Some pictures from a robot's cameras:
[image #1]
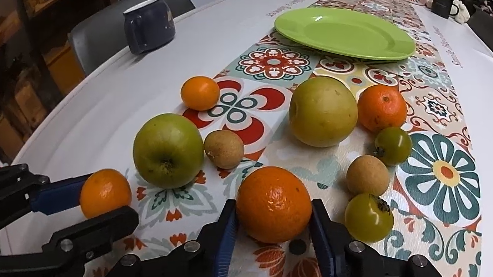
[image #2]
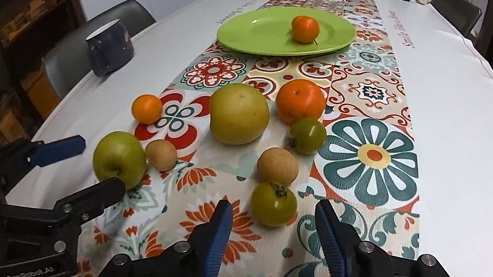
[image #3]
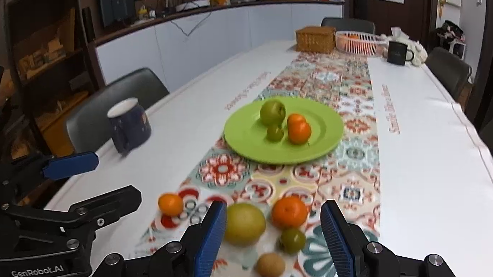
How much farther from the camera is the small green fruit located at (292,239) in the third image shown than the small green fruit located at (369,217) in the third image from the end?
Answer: 0.112 meters
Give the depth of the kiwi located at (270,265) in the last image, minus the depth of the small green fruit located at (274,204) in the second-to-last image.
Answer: 0.068 meters
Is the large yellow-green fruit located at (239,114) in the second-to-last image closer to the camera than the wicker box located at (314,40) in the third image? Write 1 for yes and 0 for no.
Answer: 1
